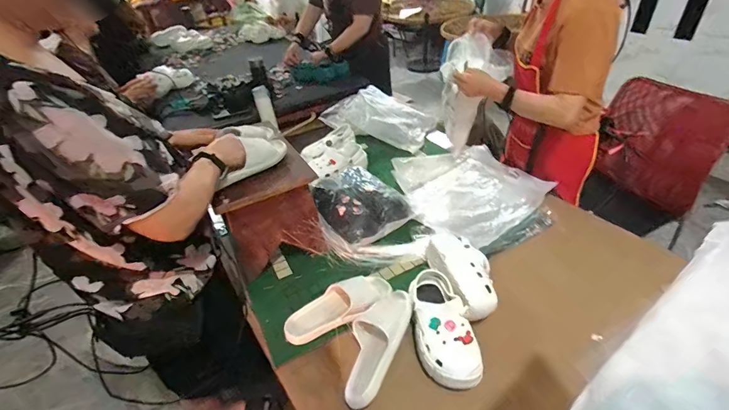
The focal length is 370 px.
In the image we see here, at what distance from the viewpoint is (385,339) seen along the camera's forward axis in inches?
29.86

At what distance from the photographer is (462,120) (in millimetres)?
1148

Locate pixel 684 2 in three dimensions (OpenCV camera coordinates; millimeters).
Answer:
(1591, -1004, 1842)

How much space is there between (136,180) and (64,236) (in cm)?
17.0

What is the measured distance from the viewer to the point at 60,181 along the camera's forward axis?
1.731 ft

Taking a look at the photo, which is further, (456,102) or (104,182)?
(456,102)

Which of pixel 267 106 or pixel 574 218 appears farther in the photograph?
pixel 267 106

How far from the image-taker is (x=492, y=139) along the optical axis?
1664 mm

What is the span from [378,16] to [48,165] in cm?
152.9

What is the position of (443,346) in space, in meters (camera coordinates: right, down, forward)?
(0.154, 0.274, 0.717)

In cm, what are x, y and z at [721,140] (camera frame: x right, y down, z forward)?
(113.3, -20.5, 117.7)

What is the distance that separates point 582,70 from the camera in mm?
935

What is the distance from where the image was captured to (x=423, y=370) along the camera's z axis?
0.730 metres

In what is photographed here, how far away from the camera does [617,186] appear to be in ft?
4.401

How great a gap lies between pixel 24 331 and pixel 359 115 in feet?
3.684

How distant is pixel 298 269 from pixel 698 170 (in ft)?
4.365

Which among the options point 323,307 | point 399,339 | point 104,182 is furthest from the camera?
point 323,307

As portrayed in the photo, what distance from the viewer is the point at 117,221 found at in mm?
573

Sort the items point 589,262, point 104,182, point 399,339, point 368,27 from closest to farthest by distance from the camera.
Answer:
point 104,182 < point 399,339 < point 589,262 < point 368,27

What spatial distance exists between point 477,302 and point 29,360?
876 millimetres

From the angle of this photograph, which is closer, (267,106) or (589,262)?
(589,262)

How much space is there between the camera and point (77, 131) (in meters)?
0.511

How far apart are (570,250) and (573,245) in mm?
16
